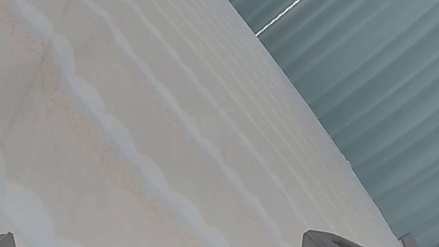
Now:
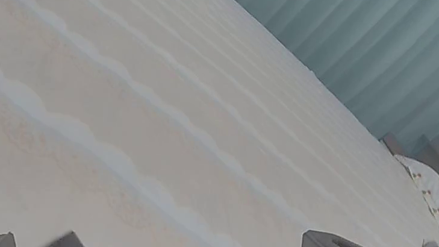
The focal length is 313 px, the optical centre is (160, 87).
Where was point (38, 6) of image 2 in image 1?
[154, 78]
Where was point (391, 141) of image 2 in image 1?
[409, 242]
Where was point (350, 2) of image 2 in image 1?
[395, 99]
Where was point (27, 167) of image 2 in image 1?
[158, 242]
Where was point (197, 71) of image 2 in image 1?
[266, 158]
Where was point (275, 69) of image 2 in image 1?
[320, 159]
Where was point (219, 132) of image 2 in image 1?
[282, 221]
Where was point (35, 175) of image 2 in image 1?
out of view
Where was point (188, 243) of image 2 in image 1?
out of view
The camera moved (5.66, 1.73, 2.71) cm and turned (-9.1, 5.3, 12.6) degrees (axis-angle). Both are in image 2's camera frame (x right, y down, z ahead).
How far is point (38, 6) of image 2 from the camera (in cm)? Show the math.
Same point in image 1: (154, 78)
Lens distortion: too large to triangulate
Depth by eye: about 22.1 cm
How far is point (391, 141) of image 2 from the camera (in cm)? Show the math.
Same point in image 1: (409, 242)
Lens distortion: too large to triangulate
Depth by eye: about 138.3 cm
